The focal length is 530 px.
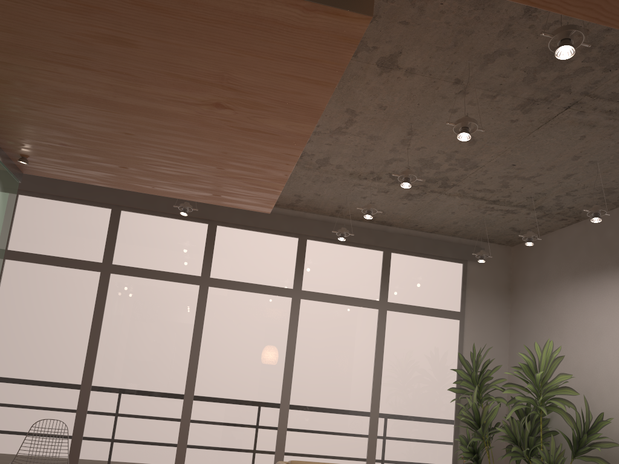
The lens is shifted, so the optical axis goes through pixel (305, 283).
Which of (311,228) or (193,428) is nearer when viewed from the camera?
(193,428)

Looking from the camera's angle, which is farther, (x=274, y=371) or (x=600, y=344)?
(x=274, y=371)

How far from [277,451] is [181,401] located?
3.76 feet

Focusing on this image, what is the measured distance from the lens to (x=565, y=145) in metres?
3.91

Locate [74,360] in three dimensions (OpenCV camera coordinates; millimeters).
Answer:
(-2328, 778, 5376)

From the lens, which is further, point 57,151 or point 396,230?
point 396,230

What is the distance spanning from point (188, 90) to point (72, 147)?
106 centimetres

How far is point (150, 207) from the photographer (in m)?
5.72

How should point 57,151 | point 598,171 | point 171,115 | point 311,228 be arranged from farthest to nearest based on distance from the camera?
1. point 311,228
2. point 598,171
3. point 57,151
4. point 171,115

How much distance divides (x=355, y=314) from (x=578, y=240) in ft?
8.00

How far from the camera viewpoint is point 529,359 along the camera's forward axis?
4619 millimetres

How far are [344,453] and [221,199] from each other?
11.4 feet

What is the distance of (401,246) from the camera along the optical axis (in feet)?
20.6

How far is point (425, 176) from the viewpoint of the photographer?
15.6 ft

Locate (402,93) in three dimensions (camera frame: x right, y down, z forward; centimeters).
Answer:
(63, -123, 345)

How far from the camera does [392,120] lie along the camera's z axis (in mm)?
3805

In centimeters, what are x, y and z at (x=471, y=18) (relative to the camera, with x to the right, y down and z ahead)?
(84, -134, 269)

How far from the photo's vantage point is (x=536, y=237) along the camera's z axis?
4.85 metres

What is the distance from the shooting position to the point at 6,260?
17.7 feet

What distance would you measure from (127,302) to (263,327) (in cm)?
145

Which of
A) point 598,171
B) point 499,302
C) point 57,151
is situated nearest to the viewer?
point 57,151

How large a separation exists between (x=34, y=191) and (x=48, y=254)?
67cm

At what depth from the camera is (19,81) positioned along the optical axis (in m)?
2.22
